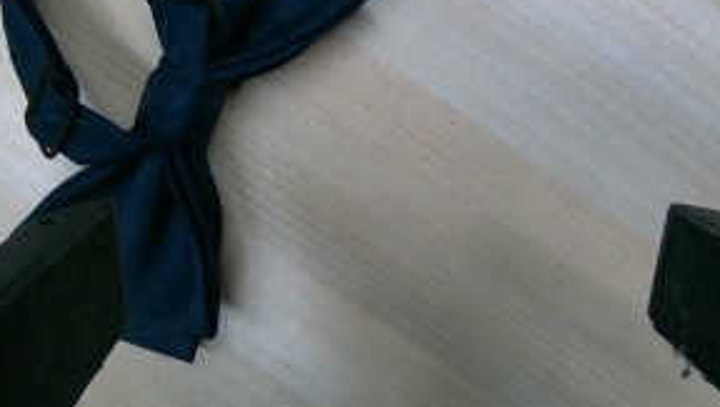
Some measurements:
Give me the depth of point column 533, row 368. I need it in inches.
~5.4 in.

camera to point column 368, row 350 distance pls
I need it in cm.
~13.9 cm.

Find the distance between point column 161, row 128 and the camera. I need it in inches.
~5.1 in.

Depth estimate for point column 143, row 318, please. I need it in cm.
~13.4 cm.

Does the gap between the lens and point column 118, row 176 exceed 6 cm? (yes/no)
Yes.

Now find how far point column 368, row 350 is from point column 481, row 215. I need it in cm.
~4.4 cm.

